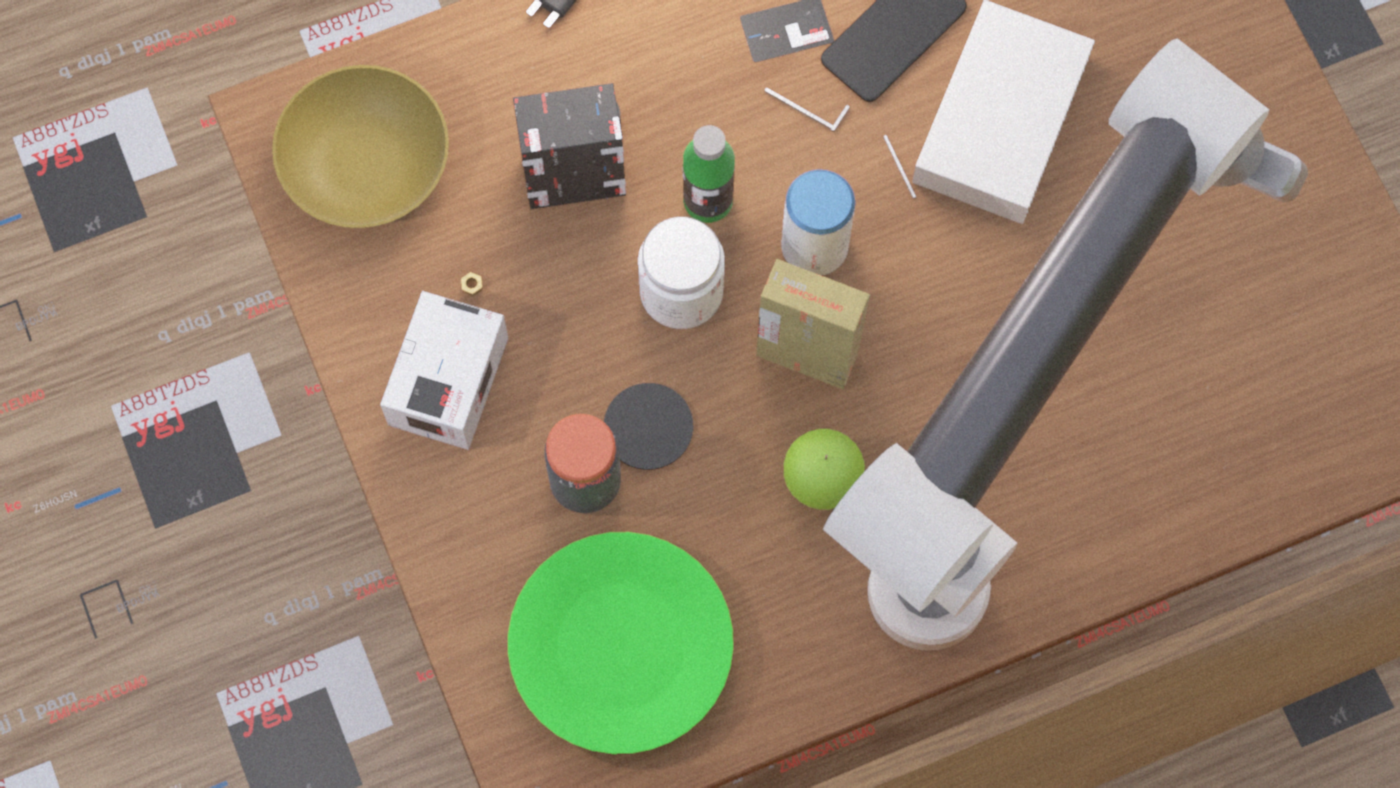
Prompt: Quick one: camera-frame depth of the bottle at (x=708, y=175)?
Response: 2.41 m

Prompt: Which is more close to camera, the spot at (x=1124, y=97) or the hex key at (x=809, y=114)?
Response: The spot at (x=1124, y=97)

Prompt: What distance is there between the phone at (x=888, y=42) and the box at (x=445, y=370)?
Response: 0.57 m

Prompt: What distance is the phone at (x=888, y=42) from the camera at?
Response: 2.57 m

